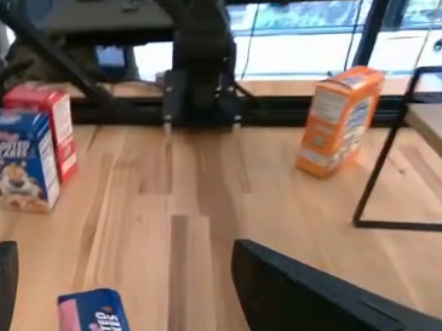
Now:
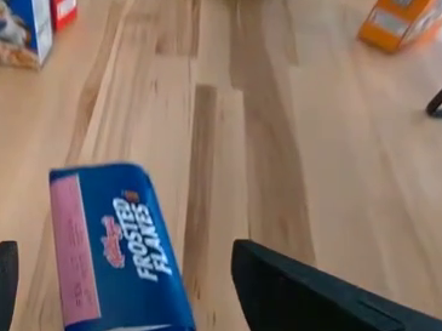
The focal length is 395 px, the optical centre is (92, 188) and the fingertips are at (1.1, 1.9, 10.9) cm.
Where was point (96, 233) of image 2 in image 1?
out of view
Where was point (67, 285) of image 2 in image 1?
out of view
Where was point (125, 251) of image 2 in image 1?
out of view
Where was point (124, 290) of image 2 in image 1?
out of view
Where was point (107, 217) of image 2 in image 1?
[92, 324]
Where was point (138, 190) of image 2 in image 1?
[112, 306]
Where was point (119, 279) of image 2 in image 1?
out of view
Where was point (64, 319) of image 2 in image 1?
out of view
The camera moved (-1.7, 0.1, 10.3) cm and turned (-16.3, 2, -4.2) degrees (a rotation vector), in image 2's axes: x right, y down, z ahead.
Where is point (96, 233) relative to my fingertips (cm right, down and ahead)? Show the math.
Match in image 1: out of view, so can't triangulate
Depth by eye ≈ 13.4 cm
Right of the camera = (x − centre x) × depth ÷ focal length = (96 − 92) × 13.4 ÷ 395 = 0.1 cm
Down from the camera = (y − centre y) × depth ÷ focal length = (233 − 188) × 13.4 ÷ 395 = 1.5 cm
Offset = (right, down, depth) − fingertips = (0.1, 1.5, 13.4) − (1.1, 1.9, 10.9) = (-1.0, -0.4, 2.5) cm
Is that point where the fingertips would close? no
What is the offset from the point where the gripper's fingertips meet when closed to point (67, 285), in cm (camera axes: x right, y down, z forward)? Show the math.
Match in image 1: out of view, so can't triangulate
Depth by eye ≈ 12.6 cm
Right of the camera = (x − centre x) × depth ÷ focal length = (67 − 92) × 12.6 ÷ 395 = -0.8 cm
Down from the camera = (y − centre y) × depth ÷ focal length = (285 − 188) × 12.6 ÷ 395 = 3.1 cm
Offset = (right, down, depth) − fingertips = (-0.8, 3.1, 12.6) − (1.1, 1.9, 10.9) = (-1.9, 1.2, 1.7) cm
Is that point where the fingertips would close? maybe
